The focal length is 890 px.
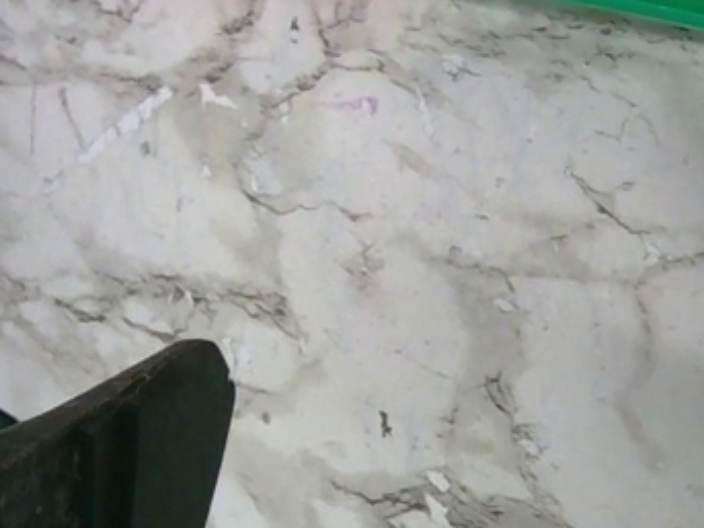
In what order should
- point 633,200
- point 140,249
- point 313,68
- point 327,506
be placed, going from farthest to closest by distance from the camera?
point 140,249, point 327,506, point 313,68, point 633,200

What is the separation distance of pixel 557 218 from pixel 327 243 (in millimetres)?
85

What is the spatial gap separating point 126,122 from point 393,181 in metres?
0.122

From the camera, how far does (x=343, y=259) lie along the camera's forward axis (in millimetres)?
304

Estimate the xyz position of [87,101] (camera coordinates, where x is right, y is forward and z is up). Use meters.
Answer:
(-0.100, 0.366, 0.063)

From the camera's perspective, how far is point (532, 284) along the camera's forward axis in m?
0.262

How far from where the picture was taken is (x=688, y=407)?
0.785ft

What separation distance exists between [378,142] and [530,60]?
5.9 cm

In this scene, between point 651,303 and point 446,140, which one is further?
point 446,140

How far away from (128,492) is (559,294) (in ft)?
0.546

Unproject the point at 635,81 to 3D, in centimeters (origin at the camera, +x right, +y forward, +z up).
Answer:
(7.7, 23.3, 5.0)

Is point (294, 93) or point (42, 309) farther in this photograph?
point (42, 309)

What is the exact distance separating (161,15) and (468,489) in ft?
0.652

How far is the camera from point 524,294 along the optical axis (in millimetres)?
265

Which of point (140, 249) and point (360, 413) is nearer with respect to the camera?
point (360, 413)

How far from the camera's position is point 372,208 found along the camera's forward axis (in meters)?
0.293

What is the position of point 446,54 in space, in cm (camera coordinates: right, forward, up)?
(2.9, 26.6, 6.3)

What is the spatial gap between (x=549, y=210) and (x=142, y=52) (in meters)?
0.171

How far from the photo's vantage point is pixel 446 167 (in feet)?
0.896

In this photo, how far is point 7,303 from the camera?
0.420 meters

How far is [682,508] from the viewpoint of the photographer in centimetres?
24.6

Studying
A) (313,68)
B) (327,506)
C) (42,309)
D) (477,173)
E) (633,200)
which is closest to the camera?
(633,200)

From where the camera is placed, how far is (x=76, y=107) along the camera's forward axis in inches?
14.56
